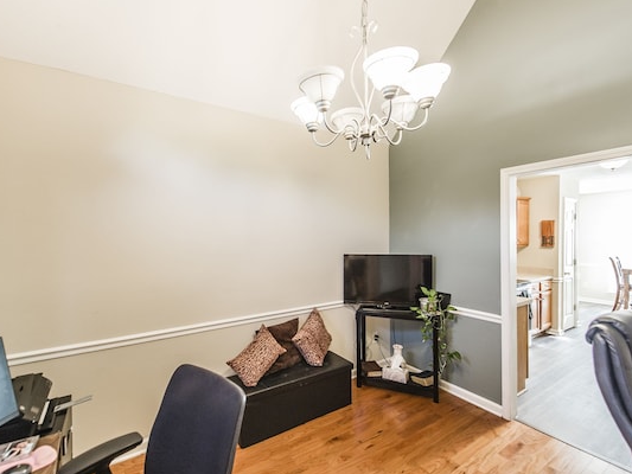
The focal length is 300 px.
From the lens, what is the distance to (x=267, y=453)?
220cm

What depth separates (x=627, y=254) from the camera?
625cm

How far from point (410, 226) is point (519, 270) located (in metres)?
3.02

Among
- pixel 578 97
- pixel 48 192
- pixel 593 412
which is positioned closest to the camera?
pixel 48 192

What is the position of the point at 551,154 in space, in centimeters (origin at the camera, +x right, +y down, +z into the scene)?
(174, -61, 232)

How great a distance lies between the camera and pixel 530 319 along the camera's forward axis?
4246mm

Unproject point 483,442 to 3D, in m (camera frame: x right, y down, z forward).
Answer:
(1.25, 1.55, 2.31)

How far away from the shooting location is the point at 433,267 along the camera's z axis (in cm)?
317

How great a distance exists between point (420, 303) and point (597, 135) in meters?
1.86

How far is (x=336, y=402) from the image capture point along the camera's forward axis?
8.85 ft

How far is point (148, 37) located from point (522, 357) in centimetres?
409

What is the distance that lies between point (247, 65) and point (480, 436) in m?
3.42

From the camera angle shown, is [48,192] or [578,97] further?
[578,97]

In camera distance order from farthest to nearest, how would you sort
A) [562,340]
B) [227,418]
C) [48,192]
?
[562,340] → [48,192] → [227,418]

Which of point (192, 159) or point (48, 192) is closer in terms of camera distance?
point (48, 192)

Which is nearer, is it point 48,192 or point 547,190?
point 48,192

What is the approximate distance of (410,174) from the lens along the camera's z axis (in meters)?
3.39

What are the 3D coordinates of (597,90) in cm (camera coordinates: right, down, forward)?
(188, -98, 211)

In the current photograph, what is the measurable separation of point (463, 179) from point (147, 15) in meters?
2.78

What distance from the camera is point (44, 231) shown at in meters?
1.84

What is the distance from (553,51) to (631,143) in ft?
2.91

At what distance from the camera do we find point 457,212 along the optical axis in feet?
9.73

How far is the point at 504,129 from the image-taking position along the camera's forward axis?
2603 millimetres
